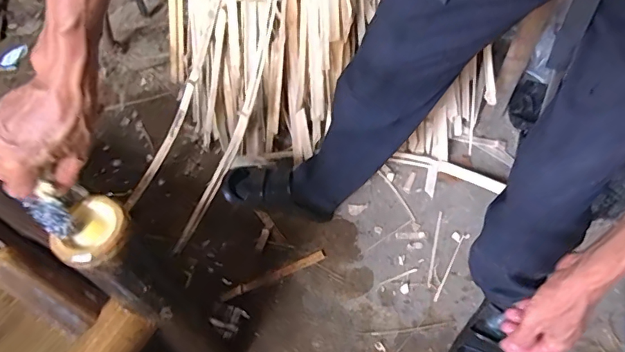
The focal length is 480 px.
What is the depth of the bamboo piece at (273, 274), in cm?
99.4
